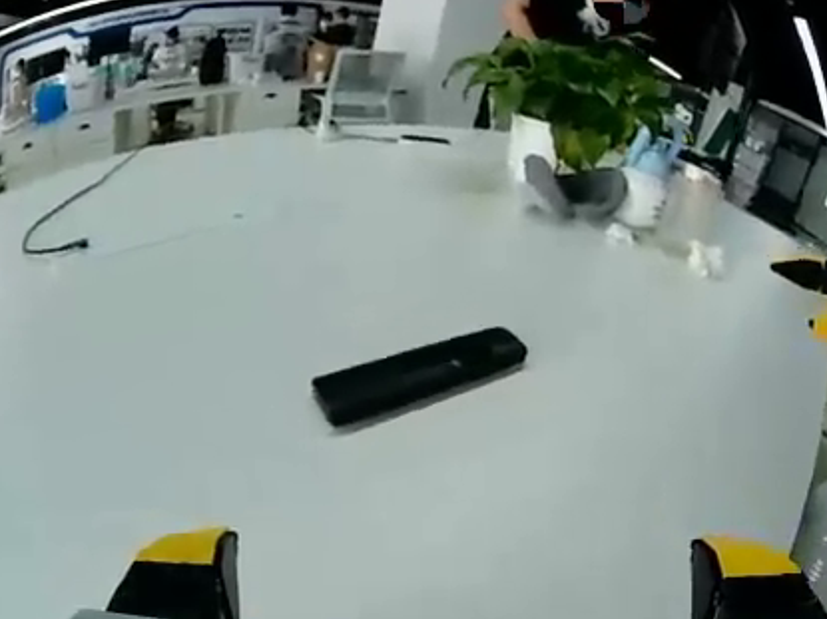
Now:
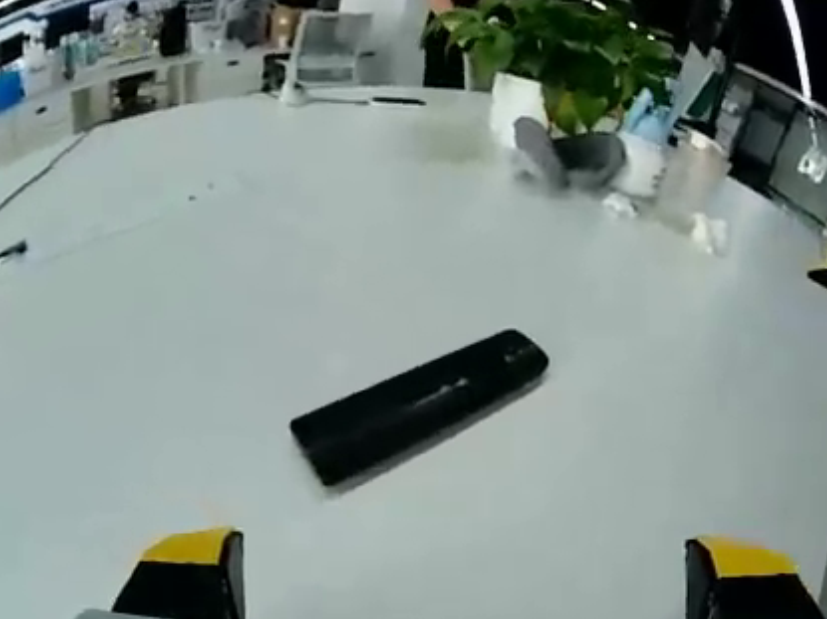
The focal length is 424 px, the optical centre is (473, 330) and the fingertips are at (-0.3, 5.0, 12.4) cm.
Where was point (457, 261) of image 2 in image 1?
[463, 276]
